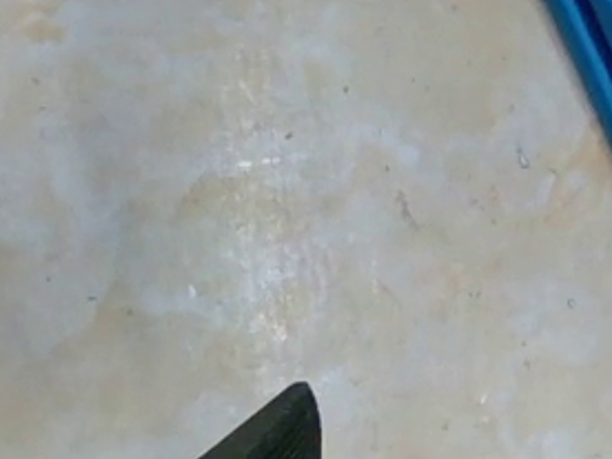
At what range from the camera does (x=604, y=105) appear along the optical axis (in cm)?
26.2

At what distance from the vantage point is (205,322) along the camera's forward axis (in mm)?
225

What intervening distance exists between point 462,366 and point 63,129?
0.389 feet

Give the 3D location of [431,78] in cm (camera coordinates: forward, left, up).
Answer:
(24.3, -3.2, 3.8)

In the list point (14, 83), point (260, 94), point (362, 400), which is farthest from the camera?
point (362, 400)

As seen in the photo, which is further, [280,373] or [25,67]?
[280,373]

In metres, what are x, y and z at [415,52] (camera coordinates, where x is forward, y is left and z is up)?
(0.240, -0.028, 0.044)

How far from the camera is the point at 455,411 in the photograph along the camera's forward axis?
0.258 m

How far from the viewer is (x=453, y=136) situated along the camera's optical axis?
0.248 m

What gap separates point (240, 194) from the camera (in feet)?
0.738

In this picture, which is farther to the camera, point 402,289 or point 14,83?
point 402,289

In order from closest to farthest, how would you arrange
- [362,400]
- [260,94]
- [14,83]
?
1. [14,83]
2. [260,94]
3. [362,400]

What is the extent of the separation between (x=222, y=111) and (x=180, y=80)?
0.44 inches

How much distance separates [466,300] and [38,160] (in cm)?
11.3

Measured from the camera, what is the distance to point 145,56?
213mm

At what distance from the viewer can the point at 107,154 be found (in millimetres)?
212

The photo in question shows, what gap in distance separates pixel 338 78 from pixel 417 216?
4.1 cm

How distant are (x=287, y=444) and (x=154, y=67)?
11.3 centimetres

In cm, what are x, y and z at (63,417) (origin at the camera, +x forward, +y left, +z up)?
(21.4, 5.0, -4.0)

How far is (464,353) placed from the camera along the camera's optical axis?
0.257m

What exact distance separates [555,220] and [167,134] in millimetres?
112

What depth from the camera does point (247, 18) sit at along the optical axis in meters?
0.221

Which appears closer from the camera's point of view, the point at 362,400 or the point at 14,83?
the point at 14,83
